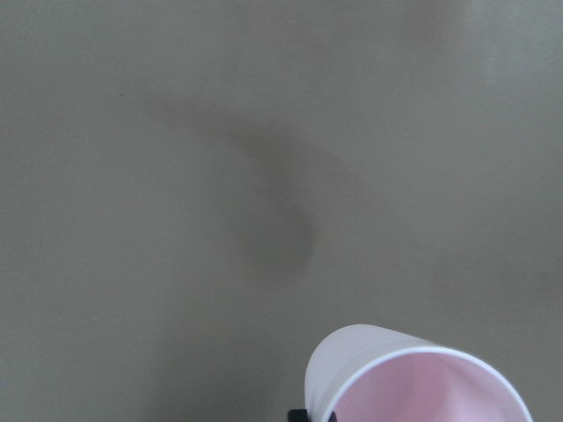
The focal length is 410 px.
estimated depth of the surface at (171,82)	0.296 meters
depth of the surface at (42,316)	0.294 meters
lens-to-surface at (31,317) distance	0.294 meters
